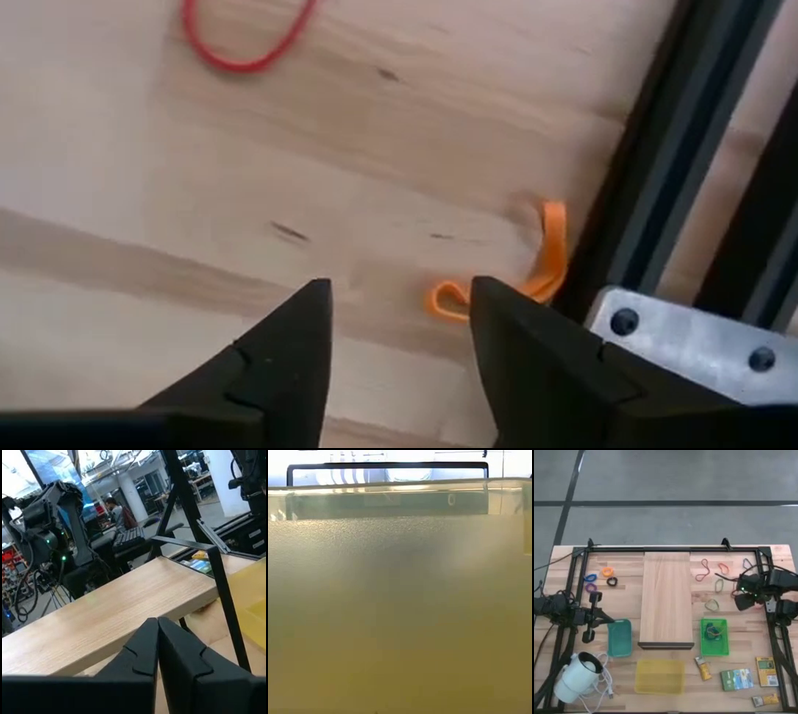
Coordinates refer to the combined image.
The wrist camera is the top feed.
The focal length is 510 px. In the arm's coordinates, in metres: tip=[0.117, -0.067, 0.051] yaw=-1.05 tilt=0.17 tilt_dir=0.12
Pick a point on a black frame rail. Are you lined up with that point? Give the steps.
Black frame rail: at (688, 116)
Where the gripper would land: (383, 238)
Error right in the picture ≈ 0.091 m
Error up in the picture ≈ 0.041 m
Picture right, in the arm's axes = (cos(yaw), sin(yaw)) = (cos(-1.05), sin(-1.05)) = (0.498, -0.867)
Picture up, in the arm's axes = (-sin(yaw), cos(yaw)) = (0.867, 0.498)
Move = error right · picture right + error up · picture up = 0.091 · (0.498, -0.867) + 0.041 · (0.867, 0.498) = (0.081, -0.058) m
New position = tip + move = (0.117, -0.067) + (0.081, -0.058) = (0.198, -0.125) m
Distance to move = √(0.081² + (-0.058)²) = 0.100 m
Lined up (within 0.02 m)? 0.100 ≥ 0.02, so no
